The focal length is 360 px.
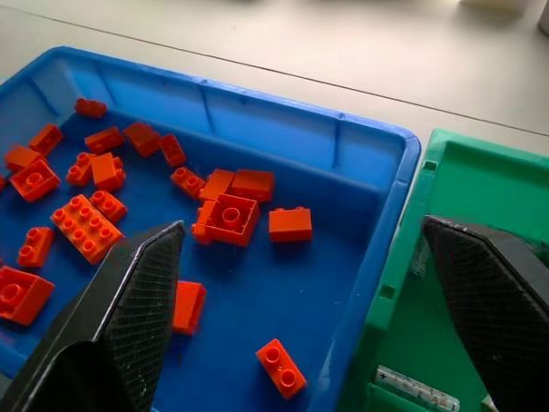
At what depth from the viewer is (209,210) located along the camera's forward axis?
10.43 inches

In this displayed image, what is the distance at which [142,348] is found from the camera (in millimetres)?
68

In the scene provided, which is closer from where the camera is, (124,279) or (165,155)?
(124,279)

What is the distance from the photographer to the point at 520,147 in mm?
298

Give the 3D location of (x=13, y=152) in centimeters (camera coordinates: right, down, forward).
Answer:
(-23.8, -4.9, 32.3)

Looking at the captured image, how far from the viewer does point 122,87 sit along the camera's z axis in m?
0.329

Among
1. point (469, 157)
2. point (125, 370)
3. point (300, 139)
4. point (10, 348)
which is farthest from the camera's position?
point (300, 139)

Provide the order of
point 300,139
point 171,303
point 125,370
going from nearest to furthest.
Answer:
point 125,370
point 171,303
point 300,139

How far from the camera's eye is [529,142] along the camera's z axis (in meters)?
0.301

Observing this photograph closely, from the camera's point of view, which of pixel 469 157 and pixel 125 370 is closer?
pixel 125 370

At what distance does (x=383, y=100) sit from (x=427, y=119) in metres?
0.046

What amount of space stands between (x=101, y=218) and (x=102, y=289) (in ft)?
0.764

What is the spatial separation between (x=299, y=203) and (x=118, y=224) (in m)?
0.145

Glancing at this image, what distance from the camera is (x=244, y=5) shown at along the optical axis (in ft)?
1.514

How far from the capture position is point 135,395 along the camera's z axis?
2.52 inches

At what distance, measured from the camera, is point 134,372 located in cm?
6.5

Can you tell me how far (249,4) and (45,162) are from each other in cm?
31.6

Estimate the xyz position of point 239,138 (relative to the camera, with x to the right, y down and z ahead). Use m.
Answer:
(-0.031, -0.059, 0.315)

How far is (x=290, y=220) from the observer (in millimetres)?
257

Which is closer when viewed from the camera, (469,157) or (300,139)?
(469,157)

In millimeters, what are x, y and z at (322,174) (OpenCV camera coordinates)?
(39, -25, 292)

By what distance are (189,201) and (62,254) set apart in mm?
104

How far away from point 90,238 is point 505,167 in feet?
0.946
